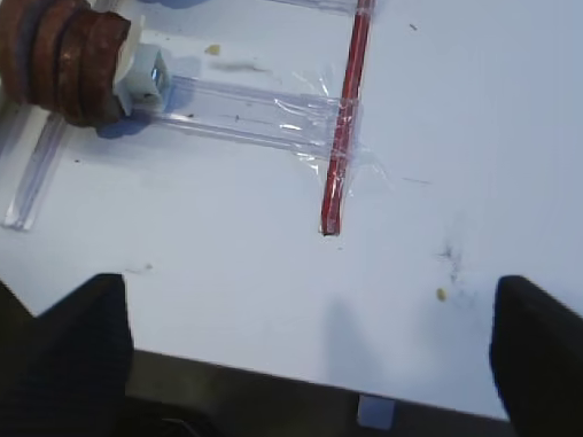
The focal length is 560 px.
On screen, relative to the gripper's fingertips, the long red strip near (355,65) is higher.
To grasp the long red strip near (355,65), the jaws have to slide right.
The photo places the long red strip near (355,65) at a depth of 14.2 inches.
